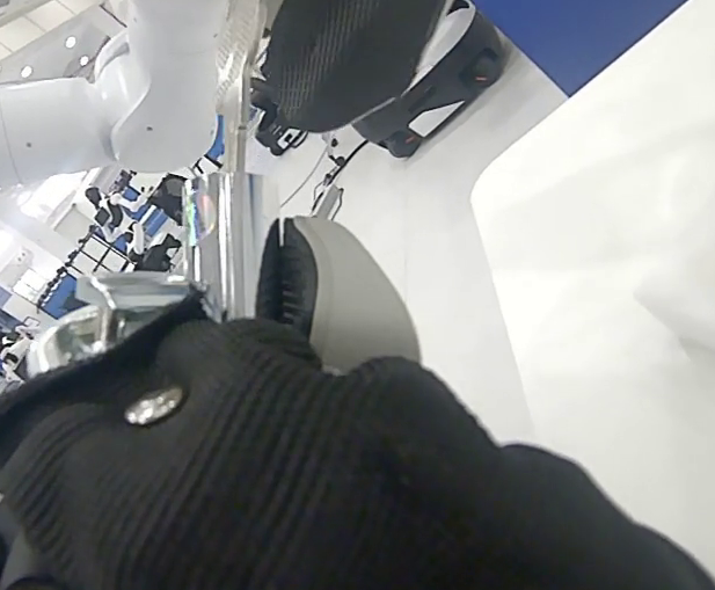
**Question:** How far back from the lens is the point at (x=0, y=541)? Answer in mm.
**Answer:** approximately 67 mm

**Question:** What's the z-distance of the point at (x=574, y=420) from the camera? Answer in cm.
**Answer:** approximately 41.1 cm

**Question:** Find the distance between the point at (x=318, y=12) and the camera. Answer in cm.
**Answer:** approximately 15.7 cm

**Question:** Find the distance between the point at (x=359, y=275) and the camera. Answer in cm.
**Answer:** approximately 10.0 cm

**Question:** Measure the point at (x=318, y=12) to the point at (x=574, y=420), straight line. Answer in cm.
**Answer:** approximately 33.7 cm

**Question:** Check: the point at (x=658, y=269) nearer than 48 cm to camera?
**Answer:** yes

